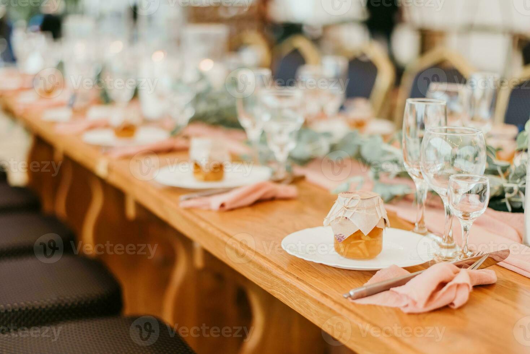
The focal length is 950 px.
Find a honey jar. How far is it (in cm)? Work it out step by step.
Location: (357, 224)
Edges: (357, 190), (358, 259)
Size in the image = √((358 − 357)² + (259 − 190)²) = 69 px
Real size ≈ 8.7 cm
Distance = focal length × real size / size in the image = 950 × 8.7 / 69 = 119.8 cm
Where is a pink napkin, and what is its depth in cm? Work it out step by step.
Location: (428, 288)
Edges: (353, 300), (496, 279)
Size in the image = √((496 − 353)² + (300 − 279)²) = 145 px
Real size ≈ 16.9 cm
Distance = focal length × real size / size in the image = 950 × 16.9 / 145 = 110.7 cm
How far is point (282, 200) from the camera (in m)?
1.559
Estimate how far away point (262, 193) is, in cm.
153.0
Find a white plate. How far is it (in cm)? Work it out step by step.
Location: (328, 256)
Edges: (281, 246), (429, 253)
Size in the image = √((429 − 281)² + (253 − 246)²) = 148 px
Real size ≈ 19.6 cm
Distance = focal length × real size / size in the image = 950 × 19.6 / 148 = 125.8 cm
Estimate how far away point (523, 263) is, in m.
1.225
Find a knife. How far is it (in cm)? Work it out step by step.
Location: (406, 278)
Edges: (343, 296), (508, 253)
Size in the image = √((508 − 343)² + (296 − 253)²) = 171 px
Real size ≈ 20.5 cm
Distance = focal length × real size / size in the image = 950 × 20.5 / 171 = 113.9 cm
